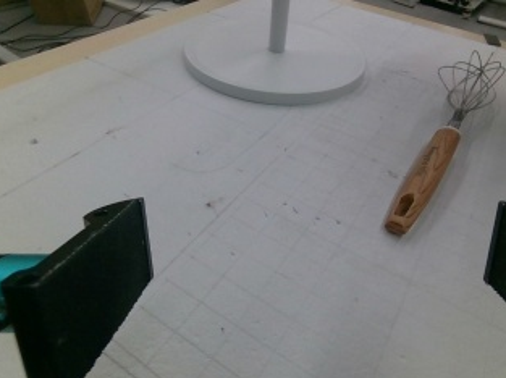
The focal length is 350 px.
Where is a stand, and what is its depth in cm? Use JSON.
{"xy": [277, 62], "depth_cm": 38.7}
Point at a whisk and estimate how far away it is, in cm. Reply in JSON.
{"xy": [438, 146], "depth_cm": 28.0}
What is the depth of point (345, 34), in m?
0.50
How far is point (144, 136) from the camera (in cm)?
29.0
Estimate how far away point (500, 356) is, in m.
0.19
